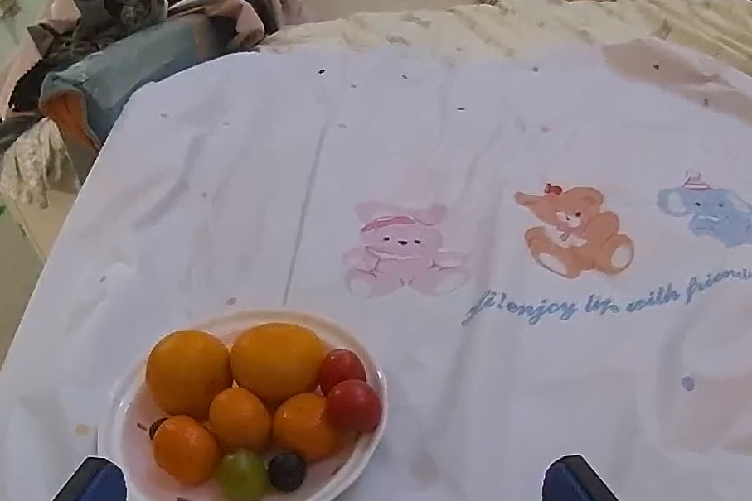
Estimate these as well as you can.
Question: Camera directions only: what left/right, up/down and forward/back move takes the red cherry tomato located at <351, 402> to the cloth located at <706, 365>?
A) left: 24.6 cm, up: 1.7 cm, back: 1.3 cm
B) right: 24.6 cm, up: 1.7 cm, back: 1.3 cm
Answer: B

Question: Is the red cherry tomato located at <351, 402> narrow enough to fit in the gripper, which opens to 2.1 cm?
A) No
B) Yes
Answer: A

